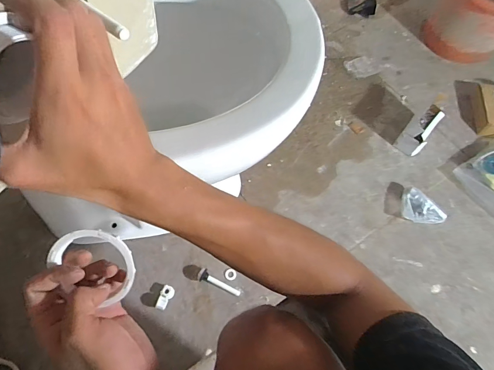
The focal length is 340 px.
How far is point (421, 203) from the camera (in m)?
0.689
